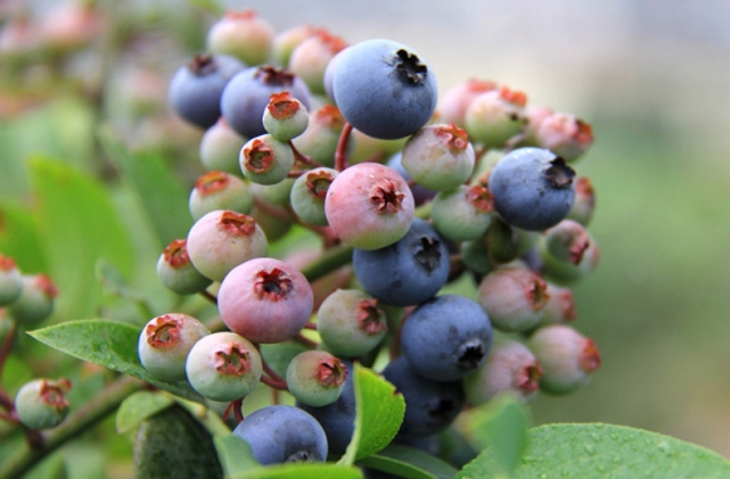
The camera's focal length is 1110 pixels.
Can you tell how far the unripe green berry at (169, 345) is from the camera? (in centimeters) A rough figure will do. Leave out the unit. 16
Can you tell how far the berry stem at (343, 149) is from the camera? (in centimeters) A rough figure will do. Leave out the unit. 18
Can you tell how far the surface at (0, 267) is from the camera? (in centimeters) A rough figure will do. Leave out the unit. 20
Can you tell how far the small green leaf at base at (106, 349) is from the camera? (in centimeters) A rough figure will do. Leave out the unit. 17
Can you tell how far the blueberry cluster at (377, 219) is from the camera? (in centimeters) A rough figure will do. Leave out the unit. 17
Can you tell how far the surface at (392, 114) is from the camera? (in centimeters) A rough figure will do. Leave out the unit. 17
